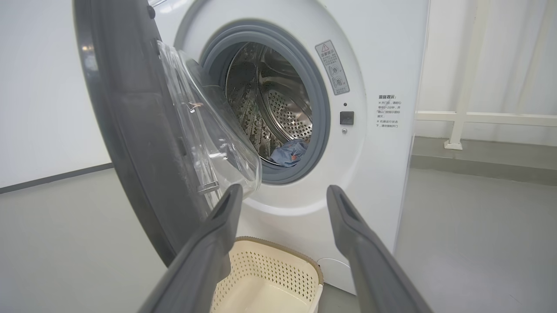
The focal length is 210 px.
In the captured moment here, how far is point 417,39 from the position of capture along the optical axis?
0.248 m

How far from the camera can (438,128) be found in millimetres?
1115

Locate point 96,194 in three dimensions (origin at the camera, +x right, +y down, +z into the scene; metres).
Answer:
(-1.115, 0.131, 1.310)

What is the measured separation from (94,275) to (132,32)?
901 mm

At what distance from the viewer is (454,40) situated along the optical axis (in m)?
0.943

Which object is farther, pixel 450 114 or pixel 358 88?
pixel 450 114

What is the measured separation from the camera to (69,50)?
136.9 centimetres

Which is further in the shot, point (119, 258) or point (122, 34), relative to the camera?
point (119, 258)

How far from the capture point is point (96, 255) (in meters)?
0.818

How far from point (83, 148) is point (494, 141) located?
2697 mm

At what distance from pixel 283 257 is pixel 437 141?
42.50 inches

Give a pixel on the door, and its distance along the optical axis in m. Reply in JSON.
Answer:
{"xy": [126, 143], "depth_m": 0.149}

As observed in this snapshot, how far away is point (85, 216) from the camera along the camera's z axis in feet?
3.567

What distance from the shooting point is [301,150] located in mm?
555

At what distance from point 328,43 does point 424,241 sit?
676 millimetres

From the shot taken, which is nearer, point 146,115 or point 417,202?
point 146,115

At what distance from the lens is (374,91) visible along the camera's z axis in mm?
299

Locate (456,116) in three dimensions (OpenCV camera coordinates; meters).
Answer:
(0.860, -0.272, 0.986)
